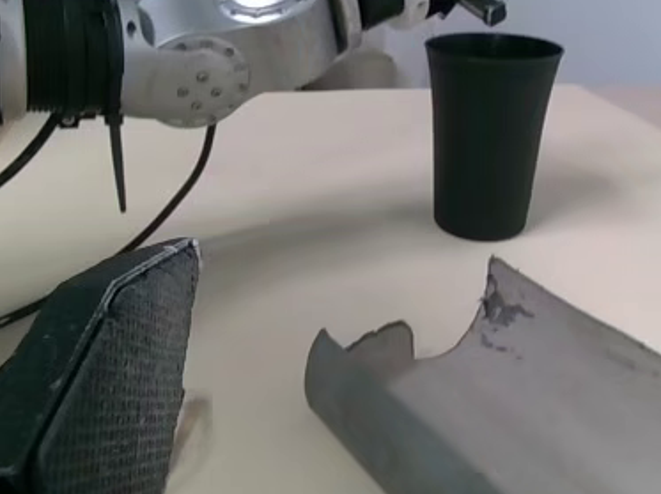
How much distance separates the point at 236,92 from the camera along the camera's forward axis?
35.2cm

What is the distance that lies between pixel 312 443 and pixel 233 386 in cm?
5.0

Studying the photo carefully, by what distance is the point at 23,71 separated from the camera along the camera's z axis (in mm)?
300

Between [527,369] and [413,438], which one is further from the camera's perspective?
[527,369]

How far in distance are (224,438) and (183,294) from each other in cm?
20.3

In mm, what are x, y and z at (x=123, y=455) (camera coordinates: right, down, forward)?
(-21, 21, 74)

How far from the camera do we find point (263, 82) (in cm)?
35.5

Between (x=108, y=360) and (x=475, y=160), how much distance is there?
36.5 cm

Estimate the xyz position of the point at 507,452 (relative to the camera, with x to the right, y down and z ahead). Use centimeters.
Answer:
(7.0, 8.0, 27.4)

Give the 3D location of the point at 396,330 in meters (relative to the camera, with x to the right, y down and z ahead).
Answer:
(0.029, 0.036, 0.309)

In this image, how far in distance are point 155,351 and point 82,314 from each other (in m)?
0.014

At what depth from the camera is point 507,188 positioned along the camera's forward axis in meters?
0.425

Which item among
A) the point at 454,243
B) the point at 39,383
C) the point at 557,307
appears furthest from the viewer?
the point at 454,243

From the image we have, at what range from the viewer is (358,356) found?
0.994 ft

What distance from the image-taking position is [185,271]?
9.6cm

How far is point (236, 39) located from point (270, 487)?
0.658 ft

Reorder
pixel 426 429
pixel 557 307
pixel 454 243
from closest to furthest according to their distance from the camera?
pixel 426 429, pixel 557 307, pixel 454 243

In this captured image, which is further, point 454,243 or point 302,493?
point 454,243

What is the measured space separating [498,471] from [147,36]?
240mm

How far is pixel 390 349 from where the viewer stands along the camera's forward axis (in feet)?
1.023

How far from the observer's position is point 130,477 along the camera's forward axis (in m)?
0.075

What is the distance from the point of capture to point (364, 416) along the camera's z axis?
10.45 inches

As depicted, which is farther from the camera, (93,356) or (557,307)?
(557,307)
